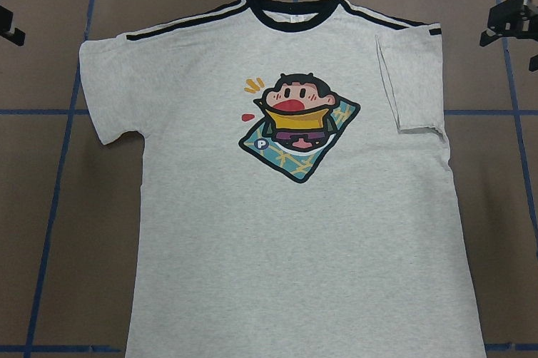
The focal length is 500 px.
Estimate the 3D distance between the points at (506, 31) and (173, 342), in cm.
65.2
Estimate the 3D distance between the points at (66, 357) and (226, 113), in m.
0.466
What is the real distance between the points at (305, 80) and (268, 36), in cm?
11.6
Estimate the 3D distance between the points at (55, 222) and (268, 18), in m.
0.529
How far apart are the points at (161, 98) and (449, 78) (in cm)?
52.8
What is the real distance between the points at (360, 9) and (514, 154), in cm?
39.8
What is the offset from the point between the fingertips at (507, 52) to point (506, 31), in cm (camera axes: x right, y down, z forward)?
-2.9, -1.3, -6.6
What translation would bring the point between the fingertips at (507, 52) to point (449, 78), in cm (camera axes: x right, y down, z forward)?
-3.2, 0.3, 19.2
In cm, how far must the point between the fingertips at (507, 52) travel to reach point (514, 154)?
20.9
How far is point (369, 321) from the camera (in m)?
0.770
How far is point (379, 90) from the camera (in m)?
0.913
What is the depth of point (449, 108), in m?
0.903
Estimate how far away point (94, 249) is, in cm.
80.8
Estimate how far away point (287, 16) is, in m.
0.972
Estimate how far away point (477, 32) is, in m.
0.972
